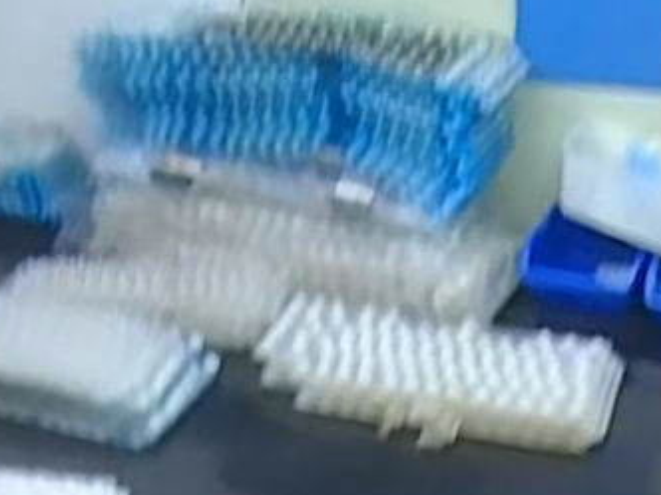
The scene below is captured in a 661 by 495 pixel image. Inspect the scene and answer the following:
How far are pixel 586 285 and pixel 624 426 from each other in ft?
0.490

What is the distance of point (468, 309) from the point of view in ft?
3.947

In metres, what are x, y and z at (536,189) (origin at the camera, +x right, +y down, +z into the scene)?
(0.204, -0.057, 1.242)

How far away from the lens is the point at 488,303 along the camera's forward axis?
48.33 inches

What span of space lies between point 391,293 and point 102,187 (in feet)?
1.129

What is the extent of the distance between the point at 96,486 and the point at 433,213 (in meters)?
0.531

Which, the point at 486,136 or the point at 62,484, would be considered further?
the point at 486,136

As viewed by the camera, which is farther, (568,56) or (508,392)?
(568,56)

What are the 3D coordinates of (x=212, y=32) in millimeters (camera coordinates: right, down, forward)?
(-118, -214, 1259)

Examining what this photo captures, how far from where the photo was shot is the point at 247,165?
1.300m

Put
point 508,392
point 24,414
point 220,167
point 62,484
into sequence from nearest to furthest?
point 62,484 < point 508,392 < point 24,414 < point 220,167

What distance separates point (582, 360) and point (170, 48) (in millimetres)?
526

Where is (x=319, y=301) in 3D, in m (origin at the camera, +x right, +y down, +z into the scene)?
(-0.010, 0.052, 1.229)

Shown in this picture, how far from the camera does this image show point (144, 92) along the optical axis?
4.408 feet

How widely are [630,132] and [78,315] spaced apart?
22.19 inches

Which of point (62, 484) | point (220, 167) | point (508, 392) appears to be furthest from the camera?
point (220, 167)

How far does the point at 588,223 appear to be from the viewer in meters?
1.218

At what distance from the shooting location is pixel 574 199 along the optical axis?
48.15 inches

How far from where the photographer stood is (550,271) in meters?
1.280

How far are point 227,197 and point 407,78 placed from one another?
0.251 meters

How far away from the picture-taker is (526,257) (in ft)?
4.093

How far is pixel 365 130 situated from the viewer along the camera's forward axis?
4.035 ft
